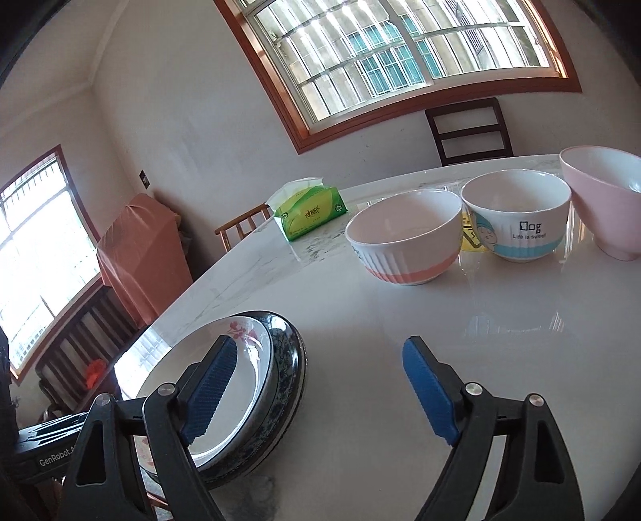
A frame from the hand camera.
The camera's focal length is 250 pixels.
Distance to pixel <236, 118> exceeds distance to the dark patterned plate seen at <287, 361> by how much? By about 104.5 cm.
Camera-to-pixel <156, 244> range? About 177.0 cm from the camera.
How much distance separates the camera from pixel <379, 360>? Roughly 17.4 cm.
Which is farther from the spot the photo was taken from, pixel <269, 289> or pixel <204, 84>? Looks like pixel <204, 84>.
